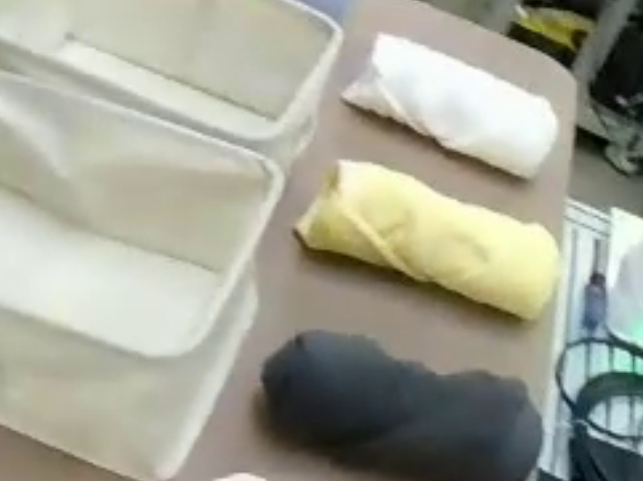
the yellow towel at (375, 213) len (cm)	22.0
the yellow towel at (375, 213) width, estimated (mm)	76
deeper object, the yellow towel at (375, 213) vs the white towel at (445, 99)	white towel
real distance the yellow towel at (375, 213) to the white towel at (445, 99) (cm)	22.1
